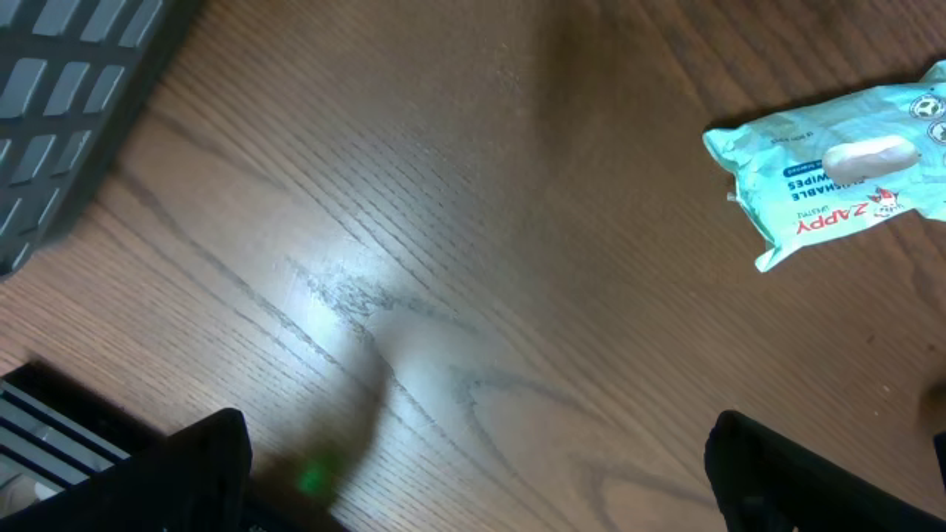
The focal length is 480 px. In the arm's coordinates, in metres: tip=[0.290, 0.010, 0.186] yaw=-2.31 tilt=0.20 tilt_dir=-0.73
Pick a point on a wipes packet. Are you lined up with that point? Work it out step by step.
Wipes packet: pixel (881, 124)
Where the gripper would land: (475, 239)
Error right in the image ≈ 0.203 m
Error up in the image ≈ 0.068 m
Image right, in the arm's axes = (cos(yaw), sin(yaw)) = (cos(-2.31), sin(-2.31)) = (-0.674, -0.739)
Image up, in the arm's axes = (-sin(yaw), cos(yaw)) = (0.739, -0.674)
Move = error right × image right + error up × image up = 0.203 × (-0.674, -0.739) + 0.068 × (0.739, -0.674) = (-0.087, -0.196) m
New position = tip + move = (0.290, 0.010) + (-0.087, -0.196) = (0.203, -0.186) m
Length of the move = √((-0.087)² + (-0.196)²) = 0.214 m
Lined up (within 0.02 m)? 0.214 ≥ 0.02, so no
